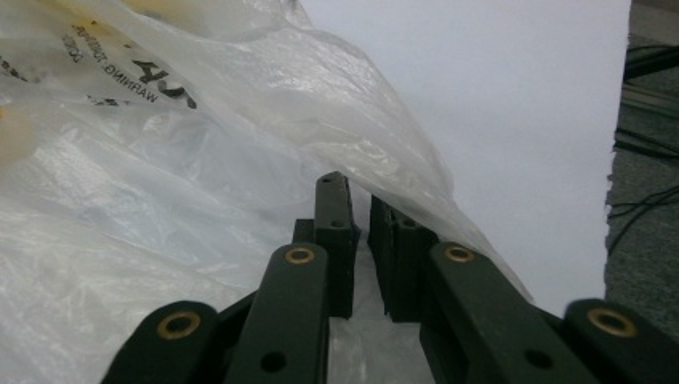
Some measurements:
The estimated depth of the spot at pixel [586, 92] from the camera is 0.136 m.
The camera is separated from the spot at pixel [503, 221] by 0.118 m.
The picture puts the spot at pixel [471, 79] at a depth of 0.141 m.
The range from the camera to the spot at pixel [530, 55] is 0.145 m.
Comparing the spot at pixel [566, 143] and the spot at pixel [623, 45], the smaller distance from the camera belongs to the spot at pixel [566, 143].
